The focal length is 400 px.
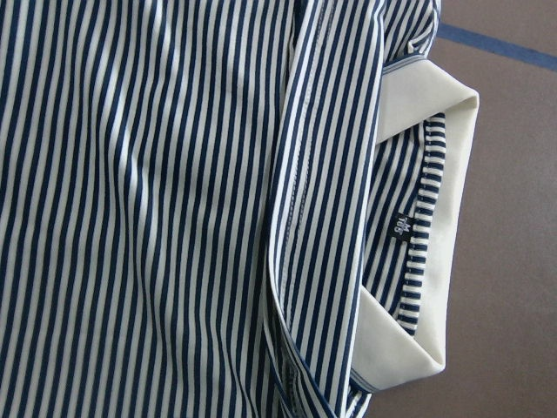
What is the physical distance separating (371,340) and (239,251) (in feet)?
0.28

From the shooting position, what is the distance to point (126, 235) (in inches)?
7.97

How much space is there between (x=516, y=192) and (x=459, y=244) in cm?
5.2

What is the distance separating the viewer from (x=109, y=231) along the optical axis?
20.4 cm

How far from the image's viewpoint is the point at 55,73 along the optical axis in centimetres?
20.7

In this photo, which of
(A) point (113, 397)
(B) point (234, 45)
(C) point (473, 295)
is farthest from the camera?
(C) point (473, 295)

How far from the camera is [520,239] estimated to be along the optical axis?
0.25 meters

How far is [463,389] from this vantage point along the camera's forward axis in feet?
0.77

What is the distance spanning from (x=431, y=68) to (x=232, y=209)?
5.44 inches

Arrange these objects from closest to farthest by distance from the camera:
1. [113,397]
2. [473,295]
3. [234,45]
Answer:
[113,397], [234,45], [473,295]

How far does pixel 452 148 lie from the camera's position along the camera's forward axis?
230 millimetres

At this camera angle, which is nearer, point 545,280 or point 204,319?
point 204,319

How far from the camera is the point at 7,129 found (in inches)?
7.91

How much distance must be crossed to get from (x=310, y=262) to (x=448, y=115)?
11.9 cm

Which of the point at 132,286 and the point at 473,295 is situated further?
the point at 473,295

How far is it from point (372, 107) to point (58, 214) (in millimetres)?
171

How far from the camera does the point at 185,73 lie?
0.22 metres

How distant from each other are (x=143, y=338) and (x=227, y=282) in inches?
1.96

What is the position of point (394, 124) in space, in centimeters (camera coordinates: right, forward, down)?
(6.5, 22.9, -4.8)

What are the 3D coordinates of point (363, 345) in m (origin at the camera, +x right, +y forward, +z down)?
(0.044, 0.213, 0.073)

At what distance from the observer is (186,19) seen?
21.9 cm

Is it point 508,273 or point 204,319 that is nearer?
point 204,319

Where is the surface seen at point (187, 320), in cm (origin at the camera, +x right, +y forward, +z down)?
(-4.6, 20.2, 5.6)
